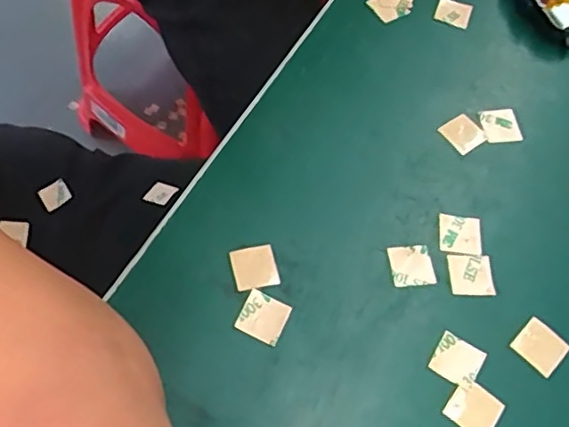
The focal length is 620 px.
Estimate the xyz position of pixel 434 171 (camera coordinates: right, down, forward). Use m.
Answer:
(0.059, -0.016, 0.247)

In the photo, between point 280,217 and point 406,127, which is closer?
point 280,217

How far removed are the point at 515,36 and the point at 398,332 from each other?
0.511 feet

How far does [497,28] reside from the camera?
28.8 centimetres

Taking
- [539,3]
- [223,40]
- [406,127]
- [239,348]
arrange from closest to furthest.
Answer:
[239,348], [406,127], [539,3], [223,40]

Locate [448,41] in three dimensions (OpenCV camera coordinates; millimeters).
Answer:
(74, -77, 282)

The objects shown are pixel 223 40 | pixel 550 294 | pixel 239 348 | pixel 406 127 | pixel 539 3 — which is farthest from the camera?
pixel 223 40

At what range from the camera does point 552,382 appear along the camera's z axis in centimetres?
21.5

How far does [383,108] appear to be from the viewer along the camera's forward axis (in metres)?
0.26

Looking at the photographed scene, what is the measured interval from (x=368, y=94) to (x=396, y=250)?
0.07m

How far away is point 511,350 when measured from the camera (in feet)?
0.71

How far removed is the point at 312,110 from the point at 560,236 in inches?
4.17

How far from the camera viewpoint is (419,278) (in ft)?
0.74

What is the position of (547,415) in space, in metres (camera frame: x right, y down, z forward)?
(0.085, 0.066, 0.209)

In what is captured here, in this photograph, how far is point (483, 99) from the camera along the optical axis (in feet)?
0.87

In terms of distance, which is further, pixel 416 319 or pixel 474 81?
pixel 474 81

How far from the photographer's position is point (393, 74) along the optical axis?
268 millimetres

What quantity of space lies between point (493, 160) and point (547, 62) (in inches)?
2.50

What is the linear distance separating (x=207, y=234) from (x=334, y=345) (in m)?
0.06

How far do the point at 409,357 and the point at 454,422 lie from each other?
0.079 ft

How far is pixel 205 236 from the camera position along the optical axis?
0.735 feet

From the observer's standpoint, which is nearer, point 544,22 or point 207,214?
point 207,214

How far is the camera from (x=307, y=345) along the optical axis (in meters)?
0.21
